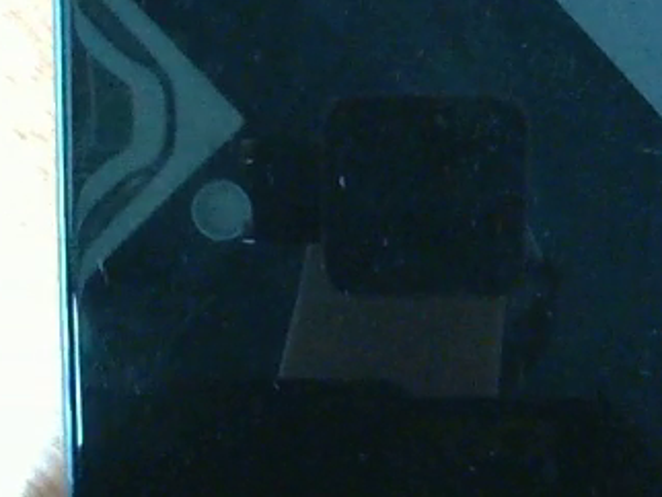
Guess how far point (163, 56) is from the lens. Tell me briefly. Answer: The distance from the camera to point (163, 56) is 8.5 cm.
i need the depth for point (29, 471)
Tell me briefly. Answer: Looking through the camera, point (29, 471) is about 9.7 cm away.
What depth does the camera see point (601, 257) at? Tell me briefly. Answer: Point (601, 257) sits 8.3 cm from the camera.
